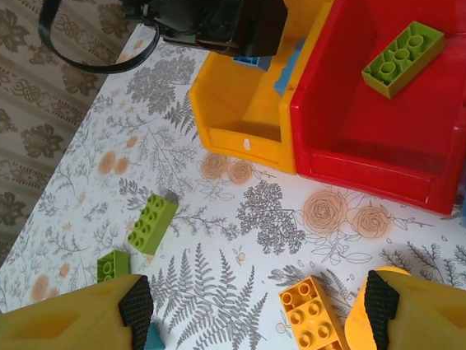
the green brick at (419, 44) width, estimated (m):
0.04
